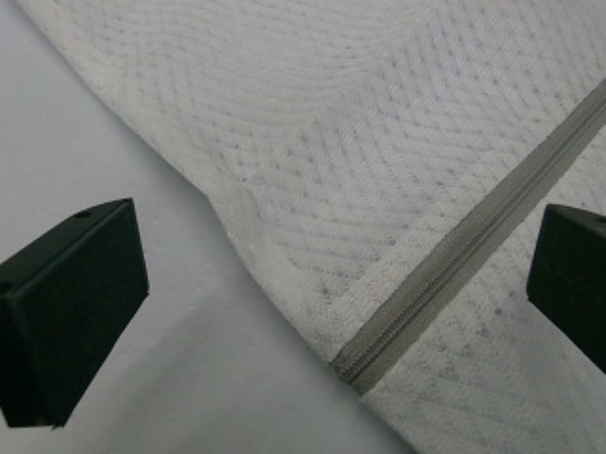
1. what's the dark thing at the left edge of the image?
a black gripper finger
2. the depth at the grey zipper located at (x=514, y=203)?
13.6 centimeters
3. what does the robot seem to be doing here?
It seems to be handling a white mesh fabric item, maybe about to grasp it near its edge.
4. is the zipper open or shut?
shut
